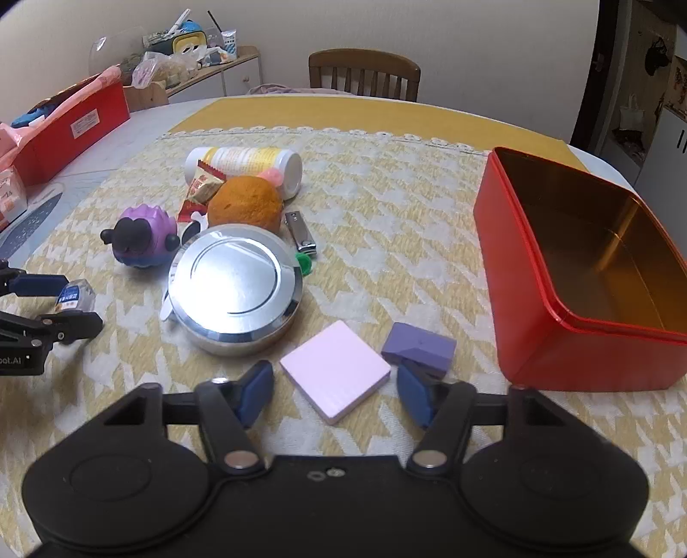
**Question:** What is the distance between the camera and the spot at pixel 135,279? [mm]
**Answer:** 216 millimeters

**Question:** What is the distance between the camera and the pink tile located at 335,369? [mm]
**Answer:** 158 millimeters

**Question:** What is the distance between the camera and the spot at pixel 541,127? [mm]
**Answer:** 961 millimeters

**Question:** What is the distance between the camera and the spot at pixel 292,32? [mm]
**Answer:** 898 millimeters

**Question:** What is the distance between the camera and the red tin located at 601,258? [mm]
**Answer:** 224 millimeters

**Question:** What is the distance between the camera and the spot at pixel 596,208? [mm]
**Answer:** 235 millimeters

